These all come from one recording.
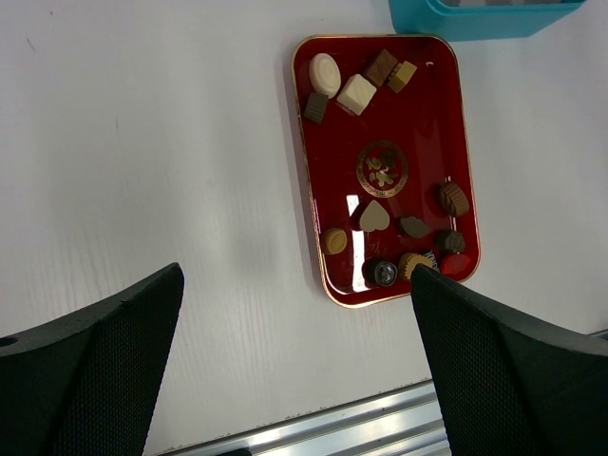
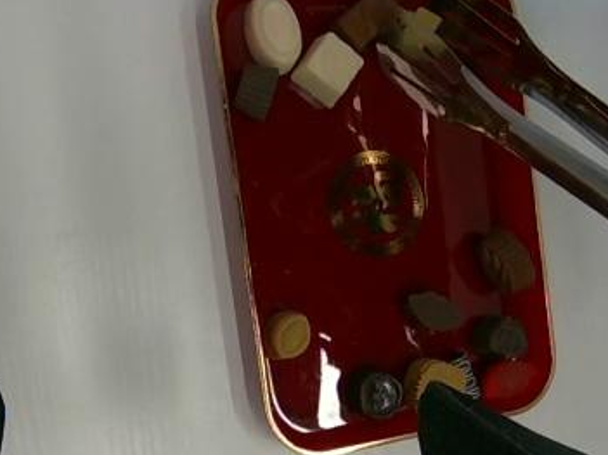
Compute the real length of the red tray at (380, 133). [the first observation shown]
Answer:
24.0 cm
